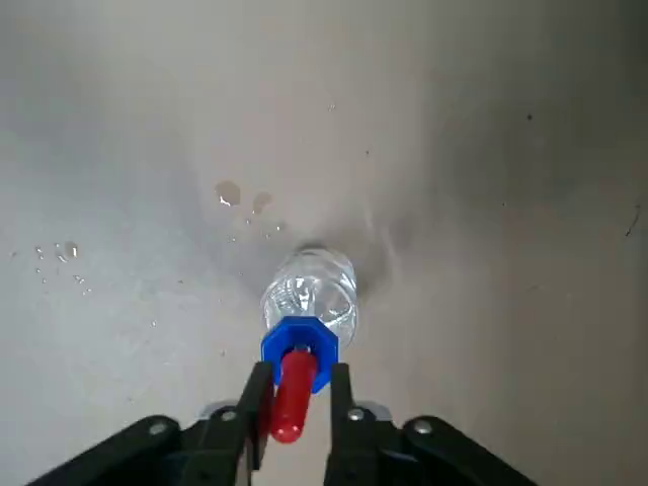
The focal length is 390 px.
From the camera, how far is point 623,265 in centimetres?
26.0

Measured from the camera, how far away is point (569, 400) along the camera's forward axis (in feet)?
0.929

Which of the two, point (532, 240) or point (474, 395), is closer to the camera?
point (532, 240)

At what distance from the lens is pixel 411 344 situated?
28.2 centimetres

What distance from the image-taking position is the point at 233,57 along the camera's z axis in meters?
0.247

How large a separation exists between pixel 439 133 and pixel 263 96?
0.377ft

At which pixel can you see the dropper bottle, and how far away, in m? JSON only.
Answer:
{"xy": [308, 294], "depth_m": 0.205}

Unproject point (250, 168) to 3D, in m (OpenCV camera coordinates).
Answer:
(-0.050, -0.051, 0.261)

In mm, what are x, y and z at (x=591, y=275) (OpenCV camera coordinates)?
(180, 21, 262)

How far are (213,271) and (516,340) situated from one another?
0.725 feet

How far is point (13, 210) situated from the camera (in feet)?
0.916

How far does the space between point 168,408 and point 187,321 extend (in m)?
0.078

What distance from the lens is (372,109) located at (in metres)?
0.248

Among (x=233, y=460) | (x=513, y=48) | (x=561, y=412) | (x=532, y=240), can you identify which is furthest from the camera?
(x=561, y=412)

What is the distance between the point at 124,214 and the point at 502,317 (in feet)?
0.903

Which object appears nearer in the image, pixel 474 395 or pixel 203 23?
pixel 203 23

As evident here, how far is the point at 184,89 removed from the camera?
0.253m

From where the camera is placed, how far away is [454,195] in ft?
0.842
